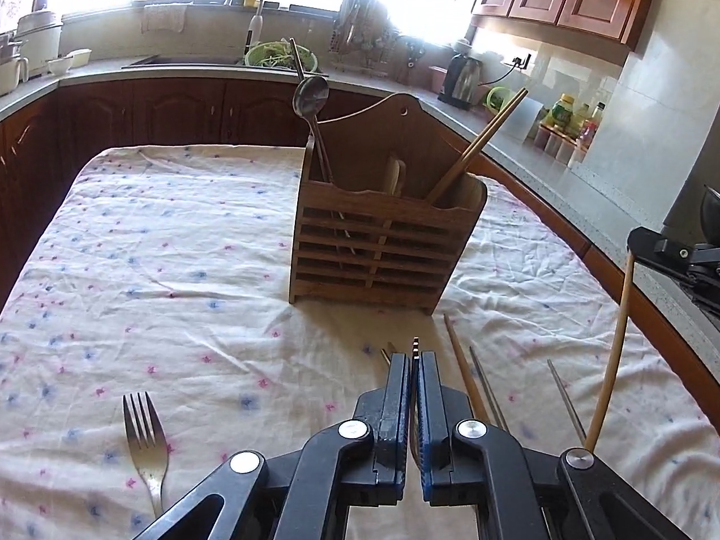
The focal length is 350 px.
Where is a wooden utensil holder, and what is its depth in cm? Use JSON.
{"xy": [383, 247], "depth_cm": 28.6}
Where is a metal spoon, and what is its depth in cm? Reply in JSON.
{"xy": [309, 97], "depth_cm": 23.7}
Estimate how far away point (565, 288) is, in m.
0.47
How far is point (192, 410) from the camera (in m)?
0.19
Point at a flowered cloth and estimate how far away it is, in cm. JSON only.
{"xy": [142, 252], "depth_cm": 27.8}
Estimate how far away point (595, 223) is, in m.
0.62
